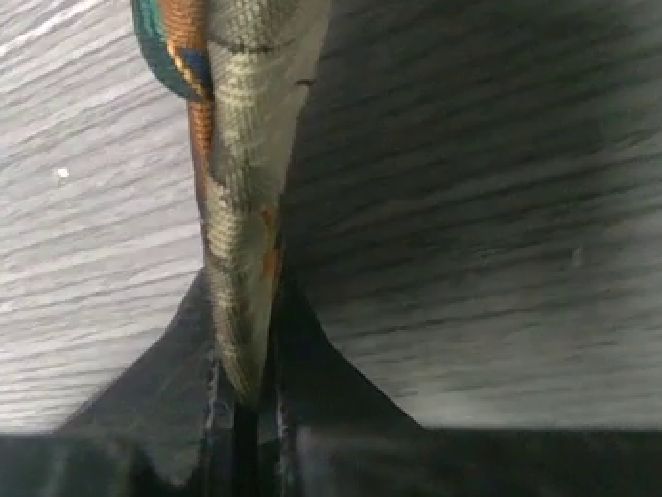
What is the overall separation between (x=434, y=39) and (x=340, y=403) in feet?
0.191

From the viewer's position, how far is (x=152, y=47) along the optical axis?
88 mm

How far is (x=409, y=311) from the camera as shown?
14.0cm

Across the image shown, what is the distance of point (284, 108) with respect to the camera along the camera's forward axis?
0.260 feet

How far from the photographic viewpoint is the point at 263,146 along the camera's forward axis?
0.261 feet

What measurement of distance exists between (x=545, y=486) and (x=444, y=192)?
9.7cm

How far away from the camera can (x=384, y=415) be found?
3.47 inches

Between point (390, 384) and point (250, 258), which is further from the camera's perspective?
point (390, 384)

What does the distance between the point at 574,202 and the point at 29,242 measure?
0.118m

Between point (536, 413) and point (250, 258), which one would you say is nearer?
point (250, 258)

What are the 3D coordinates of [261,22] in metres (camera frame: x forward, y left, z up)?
(0.070, 0.006, 0.019)

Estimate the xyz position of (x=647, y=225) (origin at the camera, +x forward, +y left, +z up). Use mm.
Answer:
(117, -43, 3)

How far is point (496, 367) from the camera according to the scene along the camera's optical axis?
0.136 metres

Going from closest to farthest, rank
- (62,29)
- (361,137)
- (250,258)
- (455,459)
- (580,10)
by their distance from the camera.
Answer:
1. (455,459)
2. (250,258)
3. (580,10)
4. (361,137)
5. (62,29)

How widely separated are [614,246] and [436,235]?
0.027m

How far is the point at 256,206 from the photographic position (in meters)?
0.084

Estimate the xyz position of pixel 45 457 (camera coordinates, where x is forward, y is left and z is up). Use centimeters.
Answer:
(3.3, 1.2, -0.8)

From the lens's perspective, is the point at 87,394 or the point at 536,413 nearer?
the point at 536,413

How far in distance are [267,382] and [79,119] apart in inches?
3.41

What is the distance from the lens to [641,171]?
115mm

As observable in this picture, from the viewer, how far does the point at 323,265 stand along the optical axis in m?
0.145

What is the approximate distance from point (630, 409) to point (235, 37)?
0.088 m

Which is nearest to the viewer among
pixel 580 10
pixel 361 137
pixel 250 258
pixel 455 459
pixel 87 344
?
pixel 455 459
